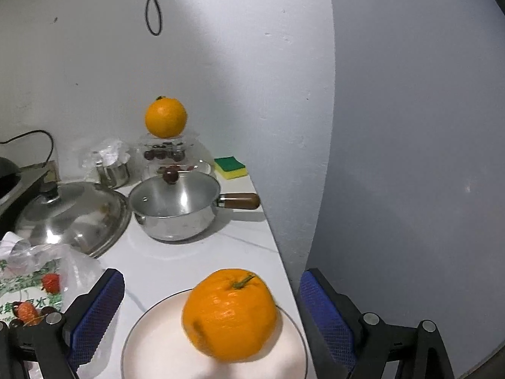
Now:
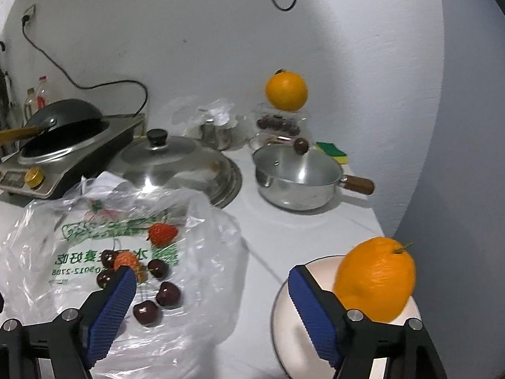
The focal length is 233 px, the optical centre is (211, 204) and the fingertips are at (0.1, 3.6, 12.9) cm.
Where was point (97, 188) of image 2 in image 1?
[1, 249]
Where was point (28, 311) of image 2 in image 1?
out of view
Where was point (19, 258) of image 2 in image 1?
out of view
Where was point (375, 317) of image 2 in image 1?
[224, 357]
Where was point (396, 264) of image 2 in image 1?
[234, 302]
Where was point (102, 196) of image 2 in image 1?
[5, 256]
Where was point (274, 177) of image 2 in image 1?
[143, 215]
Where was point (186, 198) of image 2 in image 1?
[61, 251]
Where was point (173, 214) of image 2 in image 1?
[60, 264]
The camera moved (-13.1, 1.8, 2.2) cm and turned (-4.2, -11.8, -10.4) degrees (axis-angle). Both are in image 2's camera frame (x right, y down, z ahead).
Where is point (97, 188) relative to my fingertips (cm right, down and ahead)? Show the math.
Match in image 1: (1, 249)
Lens distortion: too large to triangulate
Depth ≈ 32.0 cm
Right of the camera ≈ -17.2 cm
Down from the camera ≈ -2.3 cm
Offset = (right, down, depth) - fingertips = (-17.2, -2.3, 32.0) - (0.1, 3.6, 12.9) = (-17.3, -5.9, 19.1) cm
Would the fingertips close on that exact spot? no
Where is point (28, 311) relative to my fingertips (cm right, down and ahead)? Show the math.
Match in image 1: out of view, so can't triangulate
Depth ≈ 19.2 cm
Right of the camera ≈ -21.9 cm
Down from the camera ≈ 12.9 cm
Offset = (right, down, depth) - fingertips = (-21.9, 12.9, 19.2) - (0.1, 3.6, 12.9) = (-22.0, 9.3, 6.3) cm
Would the fingertips close on that exact spot? no
